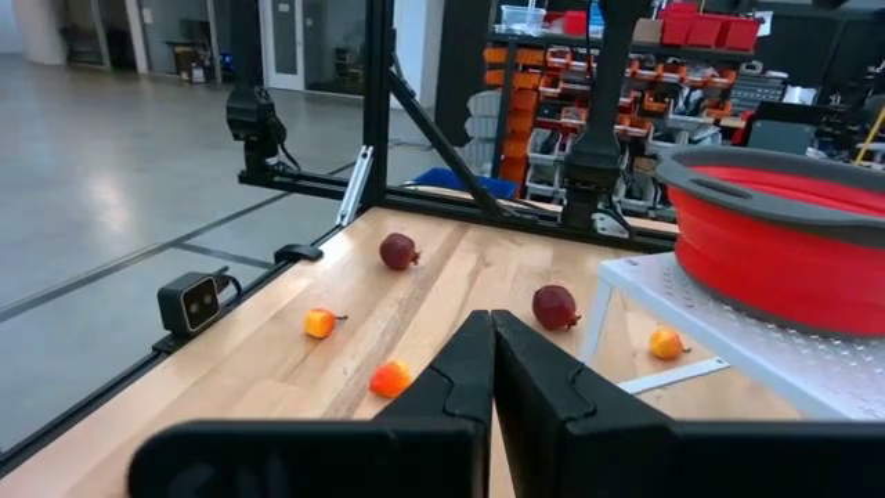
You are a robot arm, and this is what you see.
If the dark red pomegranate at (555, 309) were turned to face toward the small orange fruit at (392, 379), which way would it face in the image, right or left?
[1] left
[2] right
1
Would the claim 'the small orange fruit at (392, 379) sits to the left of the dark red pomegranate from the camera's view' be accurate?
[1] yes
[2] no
1
